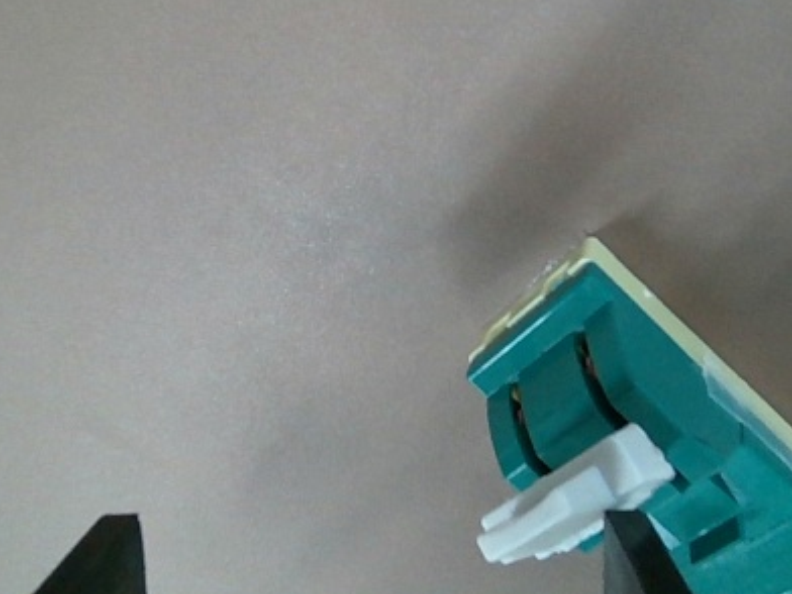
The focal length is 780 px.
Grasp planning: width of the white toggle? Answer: Close to 1.5 cm.
